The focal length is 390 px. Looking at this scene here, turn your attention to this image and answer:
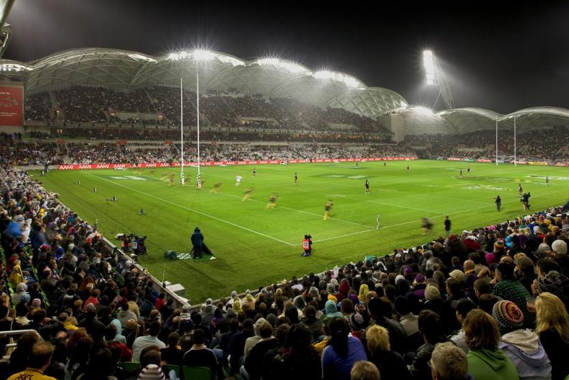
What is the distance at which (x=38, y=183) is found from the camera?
107 ft

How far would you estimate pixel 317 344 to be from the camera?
5.19m

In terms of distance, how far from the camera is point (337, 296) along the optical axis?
393 inches

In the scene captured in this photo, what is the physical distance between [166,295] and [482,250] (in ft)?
33.6

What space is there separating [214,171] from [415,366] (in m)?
52.8

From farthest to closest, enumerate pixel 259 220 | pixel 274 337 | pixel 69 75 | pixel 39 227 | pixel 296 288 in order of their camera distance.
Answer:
1. pixel 69 75
2. pixel 259 220
3. pixel 39 227
4. pixel 296 288
5. pixel 274 337

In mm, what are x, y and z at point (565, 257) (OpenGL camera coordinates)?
(4828, -1155, -6309)

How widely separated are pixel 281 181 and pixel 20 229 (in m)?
30.1

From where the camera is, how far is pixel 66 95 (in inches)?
3135

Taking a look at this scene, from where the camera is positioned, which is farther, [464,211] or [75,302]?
[464,211]

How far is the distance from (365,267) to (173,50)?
7622 cm

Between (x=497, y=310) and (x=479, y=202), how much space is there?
30.6 m

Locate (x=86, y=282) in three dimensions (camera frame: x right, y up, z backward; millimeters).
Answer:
(-5487, -2582, -11270)

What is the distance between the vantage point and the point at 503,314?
4.01m

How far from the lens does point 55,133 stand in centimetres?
7154

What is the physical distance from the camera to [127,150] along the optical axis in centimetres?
7034

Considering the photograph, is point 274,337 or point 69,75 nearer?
point 274,337

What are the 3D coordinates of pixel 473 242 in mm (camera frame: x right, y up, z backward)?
(5895, -1625, -11635)

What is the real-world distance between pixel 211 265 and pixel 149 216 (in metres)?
10.7

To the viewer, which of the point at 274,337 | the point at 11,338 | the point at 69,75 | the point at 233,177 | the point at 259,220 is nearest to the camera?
the point at 274,337

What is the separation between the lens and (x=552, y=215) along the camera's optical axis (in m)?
18.8

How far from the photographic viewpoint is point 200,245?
57.8ft

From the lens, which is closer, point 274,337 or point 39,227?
point 274,337
